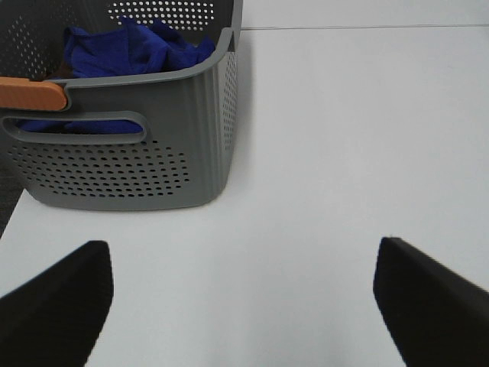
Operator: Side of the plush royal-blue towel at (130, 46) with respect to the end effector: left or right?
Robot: Left.
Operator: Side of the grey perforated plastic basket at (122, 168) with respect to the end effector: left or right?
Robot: Left.
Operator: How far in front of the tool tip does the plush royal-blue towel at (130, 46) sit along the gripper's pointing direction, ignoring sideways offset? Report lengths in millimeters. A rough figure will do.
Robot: 363mm.
